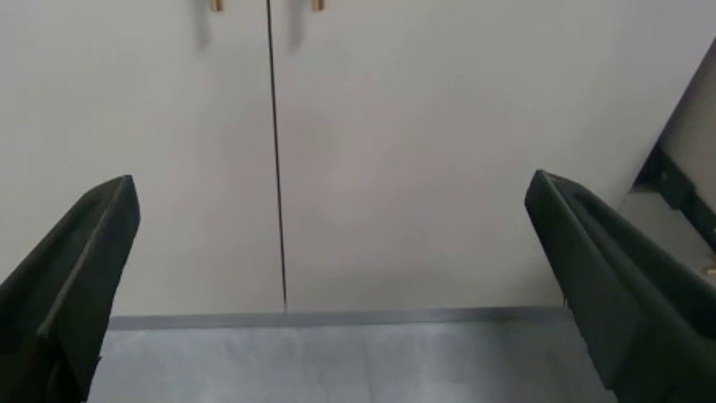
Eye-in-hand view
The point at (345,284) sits 75.2 cm from the camera.
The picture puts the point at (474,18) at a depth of 48.5 cm.
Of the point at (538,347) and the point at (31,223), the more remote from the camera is the point at (538,347).
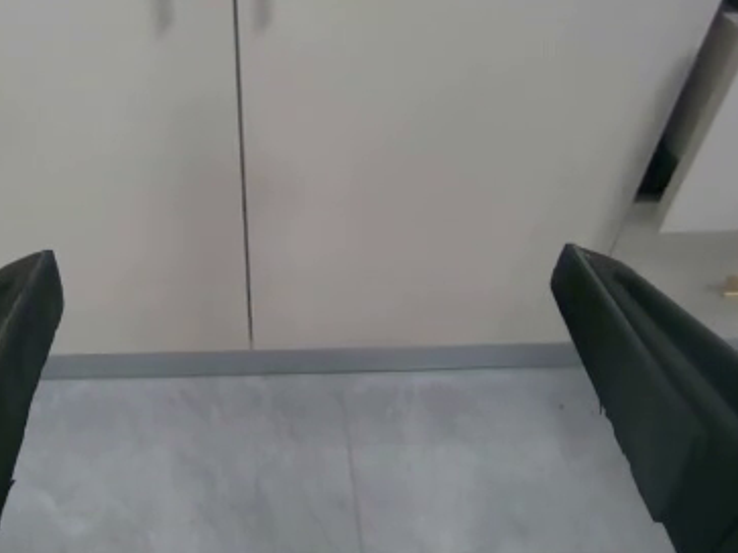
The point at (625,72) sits 67.0 cm from the camera.
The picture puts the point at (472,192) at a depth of 74.3 cm.
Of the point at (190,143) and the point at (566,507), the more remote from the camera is the point at (566,507).
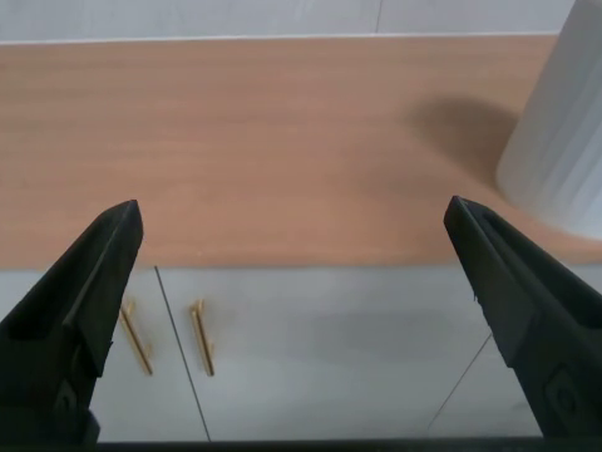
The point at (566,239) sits 43.4 cm from the camera.
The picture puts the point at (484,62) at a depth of 77.6 cm.
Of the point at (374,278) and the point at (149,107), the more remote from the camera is the point at (149,107).
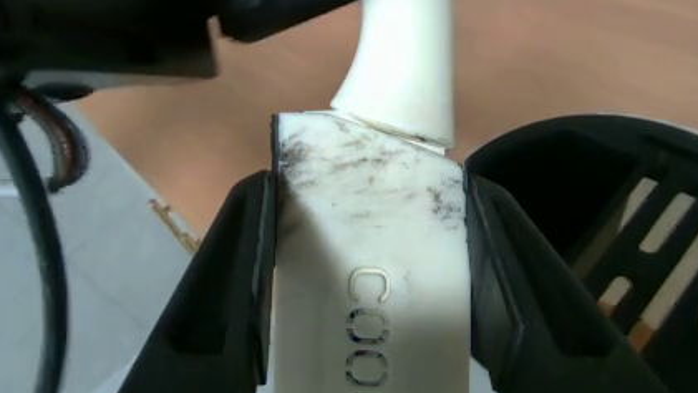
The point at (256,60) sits 73.2 cm from the camera.
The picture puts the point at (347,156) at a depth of 13.0 cm.
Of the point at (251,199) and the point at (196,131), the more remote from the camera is the point at (196,131).
